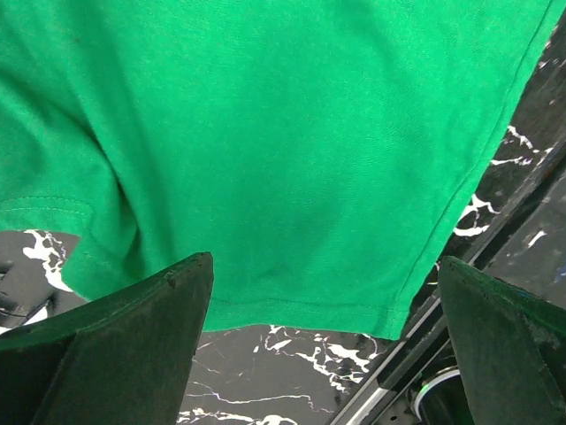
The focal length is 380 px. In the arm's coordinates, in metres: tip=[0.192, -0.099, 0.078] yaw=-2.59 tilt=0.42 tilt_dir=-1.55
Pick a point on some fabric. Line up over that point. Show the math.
Fabric: pixel (270, 133)
Where the gripper would land: (300, 195)
Error right in the picture ~ -0.013 m
Error up in the picture ~ 0.034 m
Picture right, in the arm's axes = (cos(yaw), sin(yaw)) = (cos(-2.59), sin(-2.59)) = (-0.852, -0.524)
Picture up, in the arm's axes = (-sin(yaw), cos(yaw)) = (0.524, -0.852)
Move = error right * picture right + error up * picture up = -0.013 * (-0.852, -0.524) + 0.034 * (0.524, -0.852) = (0.029, -0.022) m
Target = tip + move = (0.192, -0.099) + (0.029, -0.022) = (0.221, -0.121) m
Length of the move = sqrt(0.029**2 + (-0.022)**2) = 0.036 m
Lined up before moving (within 0.02 m)? 0.036 >= 0.02, so no
